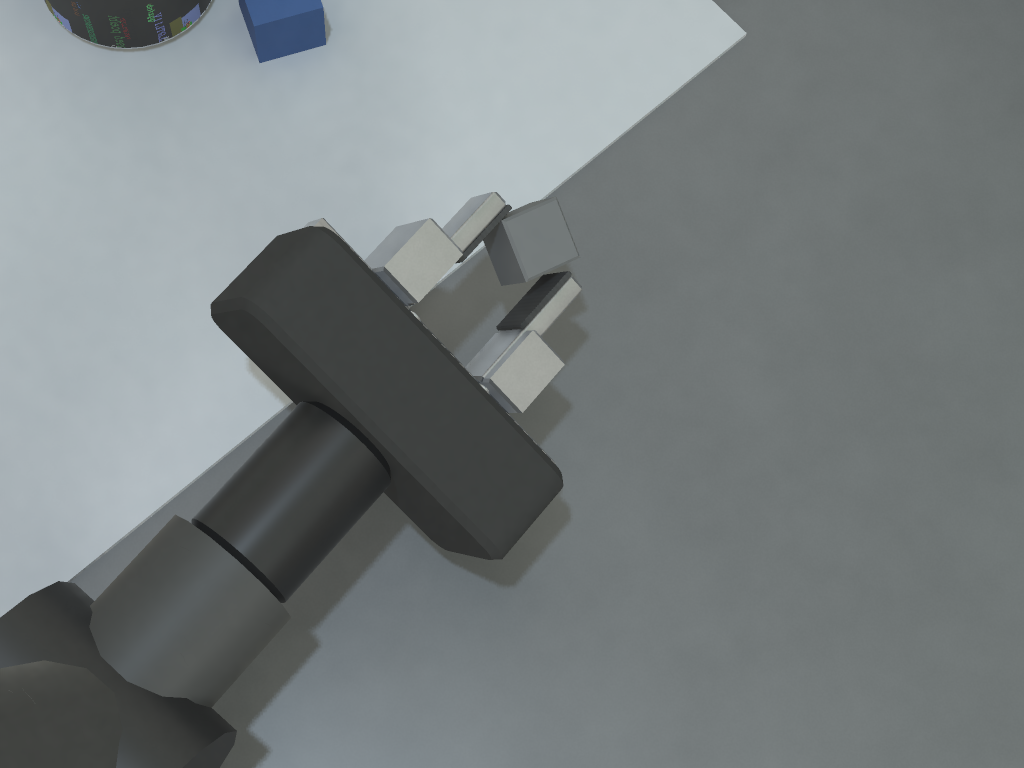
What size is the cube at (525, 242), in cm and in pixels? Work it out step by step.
Actual span ≈ 2.9 cm
Edge pixels: (490, 257), (567, 226)
Span in the image = sqrt((567 - 490)^2 + (257 - 226)^2) = 83 px
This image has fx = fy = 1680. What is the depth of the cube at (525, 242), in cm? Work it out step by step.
Distance = focal length * actual span / span in the image = 1680 * 2.9 / 83 = 58.7 cm
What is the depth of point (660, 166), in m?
0.694
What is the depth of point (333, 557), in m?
0.631
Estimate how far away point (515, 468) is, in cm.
55.7
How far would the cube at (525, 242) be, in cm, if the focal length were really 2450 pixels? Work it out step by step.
Distance = focal length * actual span / span in the image = 2450 * 2.9 / 83 = 85.6 cm
